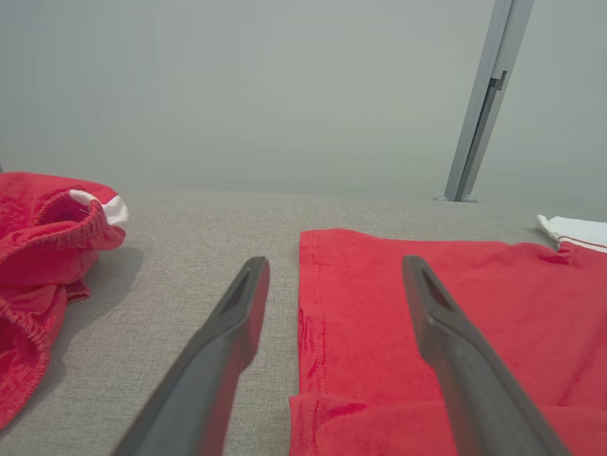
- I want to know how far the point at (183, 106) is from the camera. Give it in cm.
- Around 66.8 cm.
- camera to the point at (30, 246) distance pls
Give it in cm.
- Around 20.4 cm.
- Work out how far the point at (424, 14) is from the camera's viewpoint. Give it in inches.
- Around 21.9 in.
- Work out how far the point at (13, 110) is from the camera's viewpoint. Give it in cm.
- Around 69.5 cm.
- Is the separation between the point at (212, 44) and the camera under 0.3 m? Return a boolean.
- False
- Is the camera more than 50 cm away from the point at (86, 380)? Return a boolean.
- False
